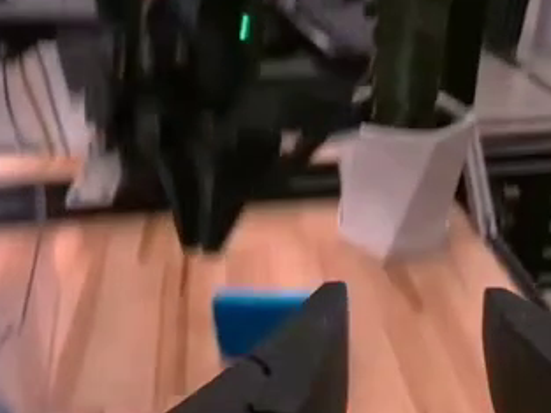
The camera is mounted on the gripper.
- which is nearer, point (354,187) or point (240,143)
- Point (240,143)
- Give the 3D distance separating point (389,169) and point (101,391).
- 30.8 cm
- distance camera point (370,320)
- 51.7 cm
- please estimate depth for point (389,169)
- 53.6 cm
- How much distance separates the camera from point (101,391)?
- 46.3 cm
